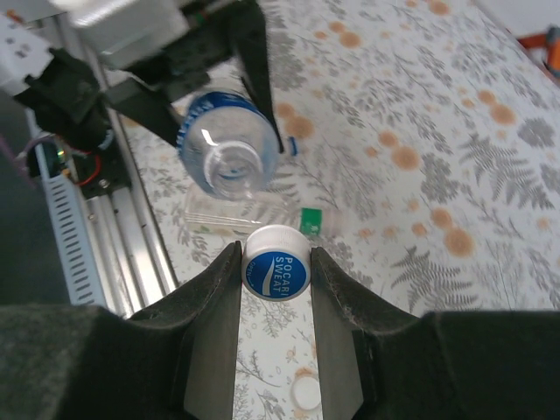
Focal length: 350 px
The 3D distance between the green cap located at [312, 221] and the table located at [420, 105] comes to 30 cm.
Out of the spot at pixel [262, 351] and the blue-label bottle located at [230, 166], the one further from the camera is the spot at pixel [262, 351].
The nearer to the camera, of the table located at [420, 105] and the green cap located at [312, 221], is the green cap.
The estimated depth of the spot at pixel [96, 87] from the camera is 45 cm.
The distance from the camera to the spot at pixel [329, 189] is 51 cm.
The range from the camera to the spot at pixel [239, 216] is 49 cm.
